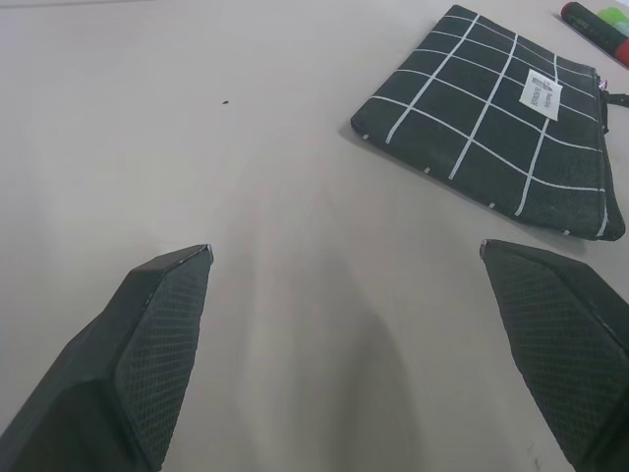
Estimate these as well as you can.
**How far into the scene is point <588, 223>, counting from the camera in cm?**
18.5

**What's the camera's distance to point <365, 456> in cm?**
10.4

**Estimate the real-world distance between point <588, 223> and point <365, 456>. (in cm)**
15.6

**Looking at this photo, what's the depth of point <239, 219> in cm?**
14.7

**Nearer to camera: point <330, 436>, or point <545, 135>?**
point <330, 436>

